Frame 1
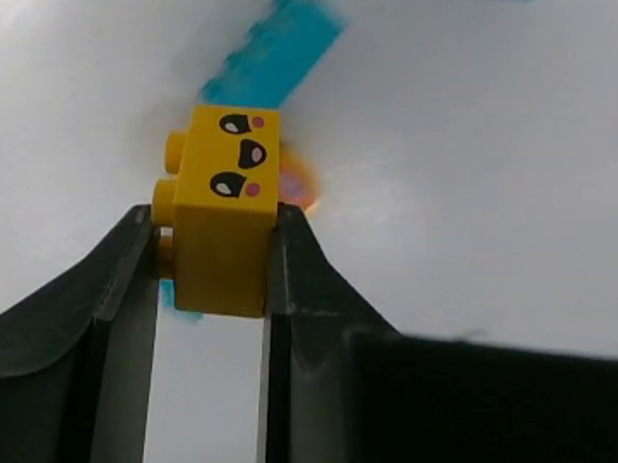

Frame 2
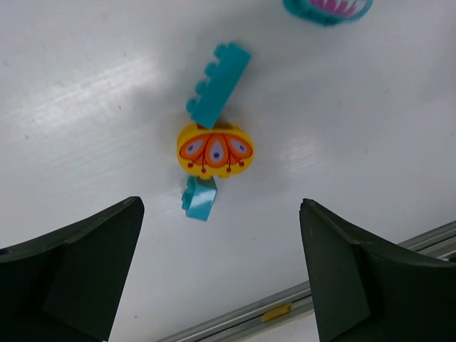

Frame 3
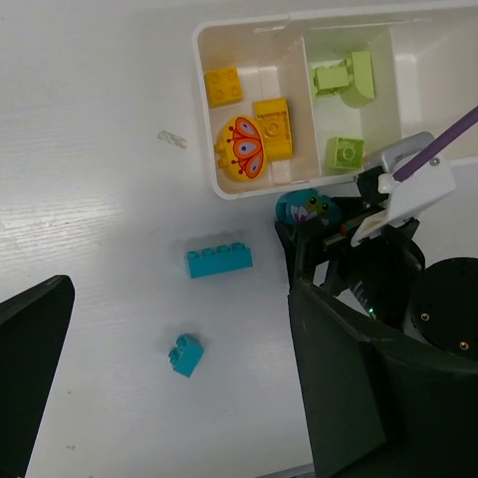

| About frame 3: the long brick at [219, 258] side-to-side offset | 1.3 inches right |
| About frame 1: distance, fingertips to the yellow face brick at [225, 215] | 0.7 inches |
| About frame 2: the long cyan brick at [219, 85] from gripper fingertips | 3.9 inches |
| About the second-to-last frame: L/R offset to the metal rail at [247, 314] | 1.2 inches right |
